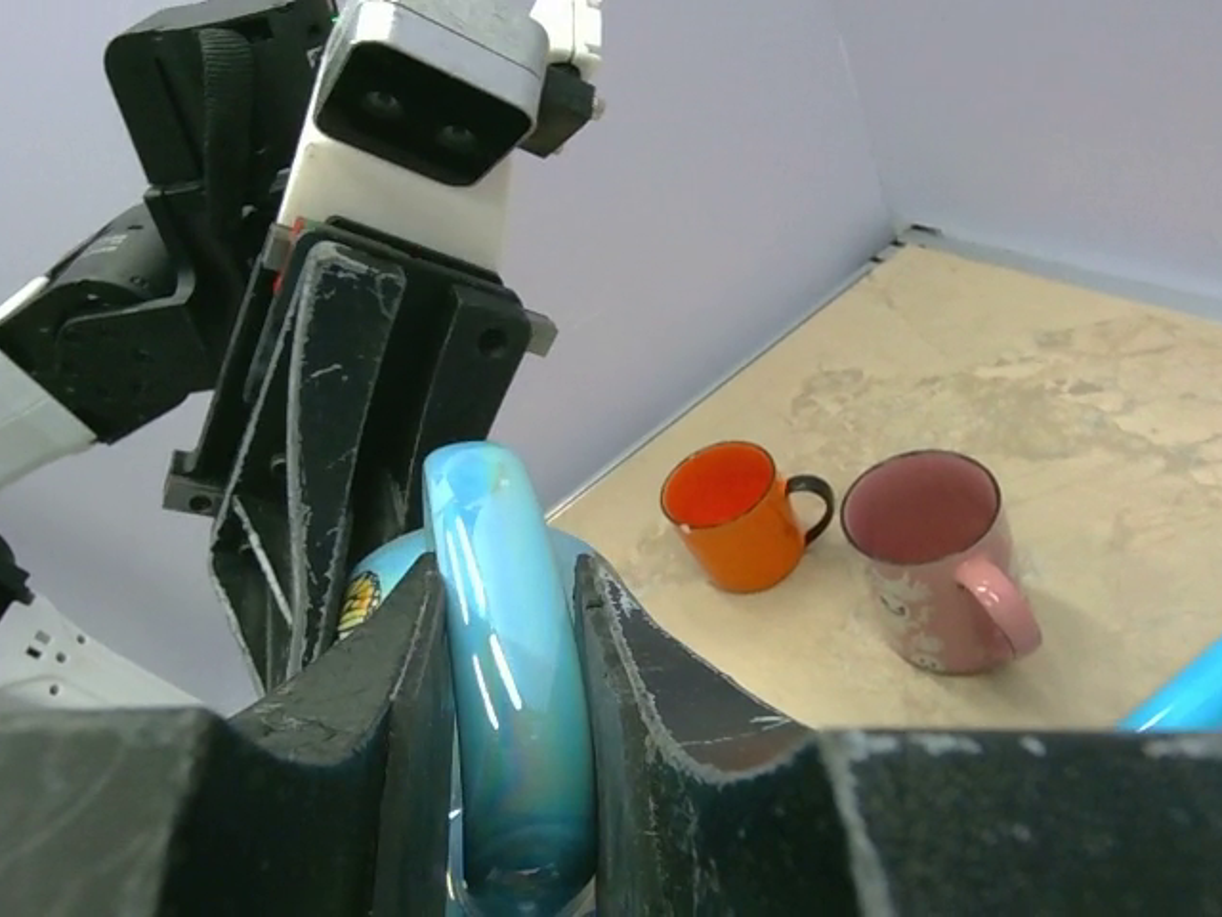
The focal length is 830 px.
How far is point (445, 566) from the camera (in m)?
0.13
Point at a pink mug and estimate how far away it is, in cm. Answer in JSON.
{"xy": [934, 554], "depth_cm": 44.7}
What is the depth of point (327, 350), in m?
0.18
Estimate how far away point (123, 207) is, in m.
0.63
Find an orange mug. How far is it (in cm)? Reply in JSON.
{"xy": [737, 512], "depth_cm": 58.5}
